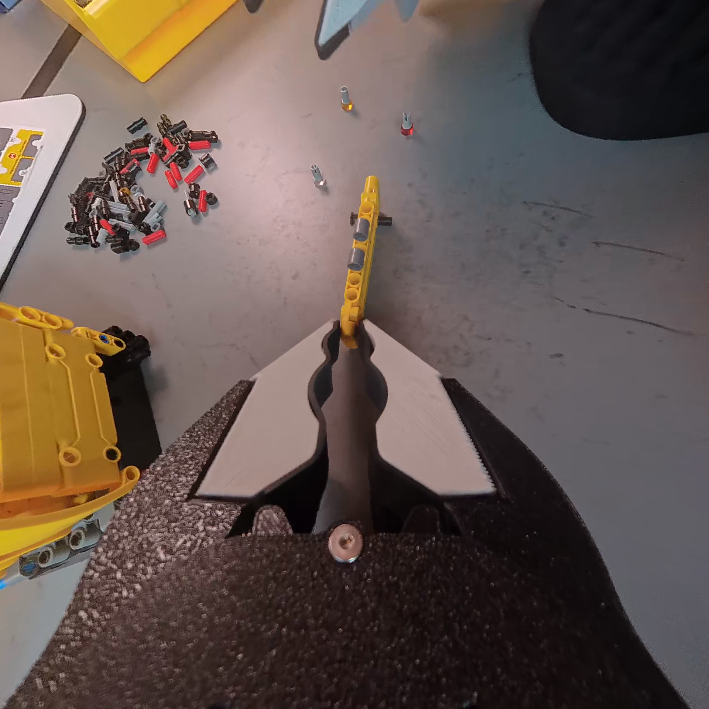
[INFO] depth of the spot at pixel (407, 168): 184 mm
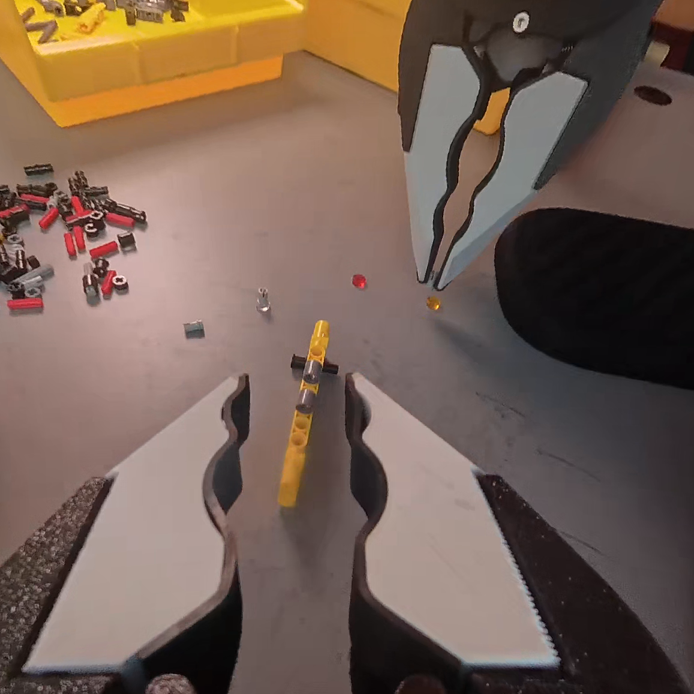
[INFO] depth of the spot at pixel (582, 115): 225 mm
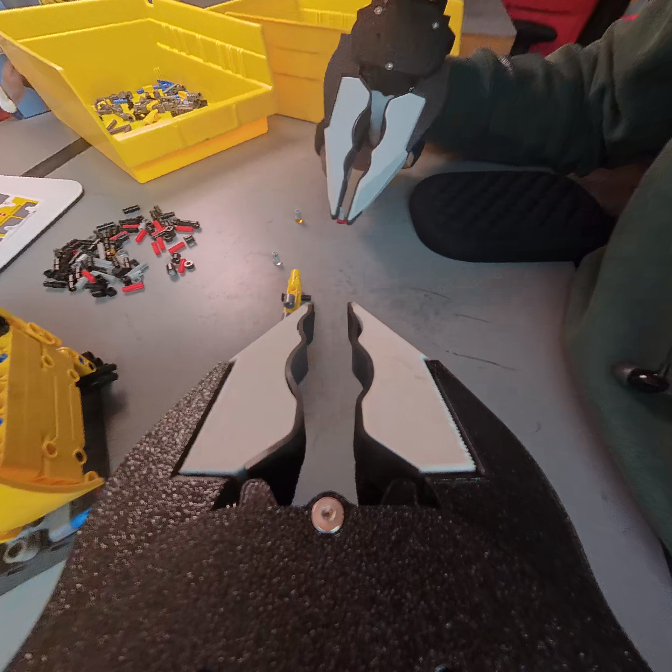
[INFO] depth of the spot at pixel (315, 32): 326 mm
